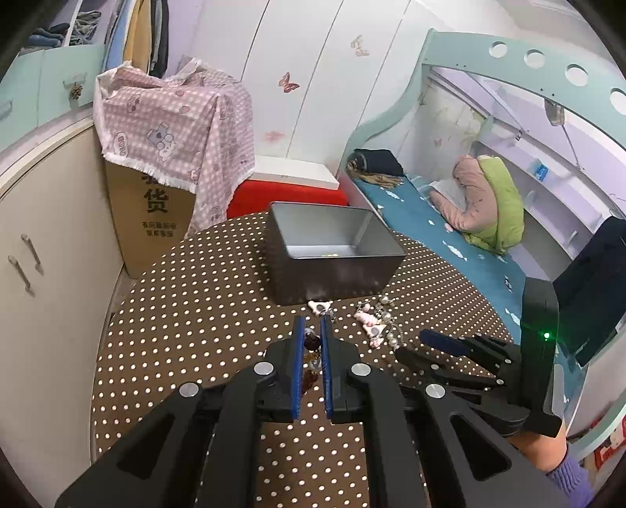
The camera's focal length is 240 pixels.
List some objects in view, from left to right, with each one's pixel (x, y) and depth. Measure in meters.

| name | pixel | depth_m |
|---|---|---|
| brown cardboard box | [150, 217] | 0.777 |
| pink checkered blanket | [190, 129] | 0.565 |
| white box | [267, 168] | 1.282 |
| dark gray metal box | [314, 252] | 0.330 |
| black folded clothing | [381, 161] | 1.411 |

